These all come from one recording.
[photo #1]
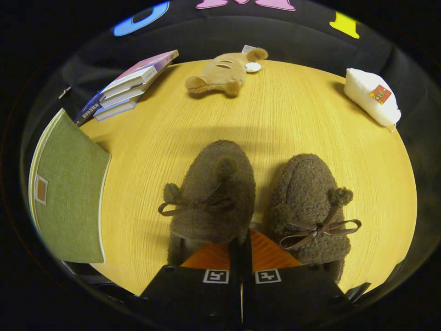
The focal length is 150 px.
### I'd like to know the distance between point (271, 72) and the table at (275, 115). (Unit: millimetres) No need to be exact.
approx. 224 millimeters

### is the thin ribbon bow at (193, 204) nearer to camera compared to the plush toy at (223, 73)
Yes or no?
yes

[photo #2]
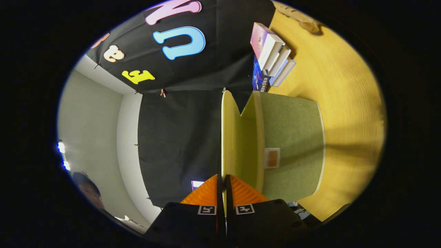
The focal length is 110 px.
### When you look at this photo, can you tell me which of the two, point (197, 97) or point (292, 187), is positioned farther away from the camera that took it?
point (197, 97)

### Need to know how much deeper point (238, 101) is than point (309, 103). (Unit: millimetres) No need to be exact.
approx. 874 millimeters

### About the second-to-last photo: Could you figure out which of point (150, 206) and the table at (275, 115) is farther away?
the table at (275, 115)

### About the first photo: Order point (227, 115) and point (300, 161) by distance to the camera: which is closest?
point (300, 161)

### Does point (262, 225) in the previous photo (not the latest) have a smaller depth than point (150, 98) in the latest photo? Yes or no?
yes

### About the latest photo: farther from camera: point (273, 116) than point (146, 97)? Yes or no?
no

